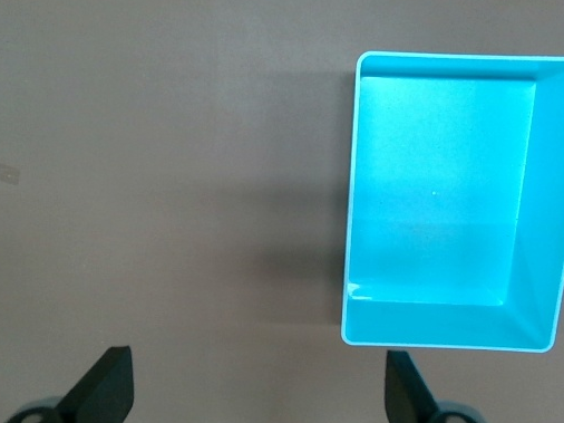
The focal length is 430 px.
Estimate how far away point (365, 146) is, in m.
0.549
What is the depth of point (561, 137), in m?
0.482
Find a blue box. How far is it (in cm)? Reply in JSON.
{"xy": [470, 143], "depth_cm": 54.4}
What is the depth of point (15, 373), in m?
0.628
